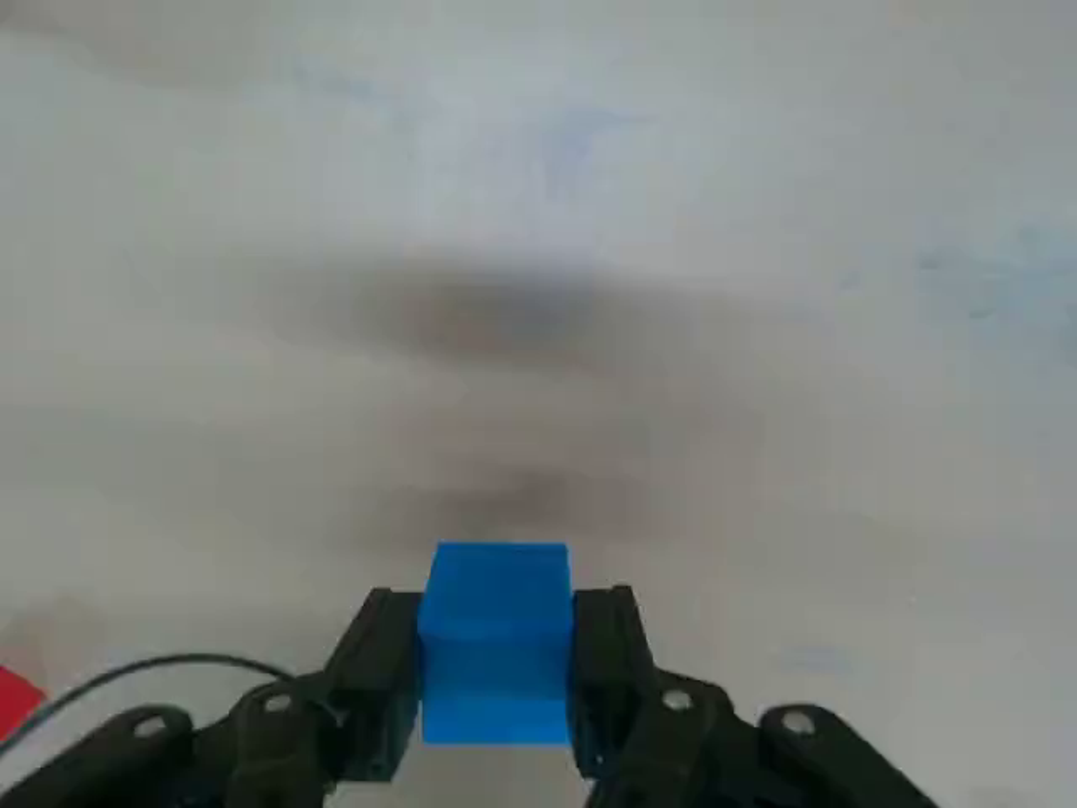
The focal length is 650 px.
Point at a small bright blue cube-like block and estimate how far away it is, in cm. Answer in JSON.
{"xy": [507, 672], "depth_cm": 12.7}
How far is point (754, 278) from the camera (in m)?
0.260
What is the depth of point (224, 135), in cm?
23.6
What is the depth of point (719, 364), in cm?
26.9
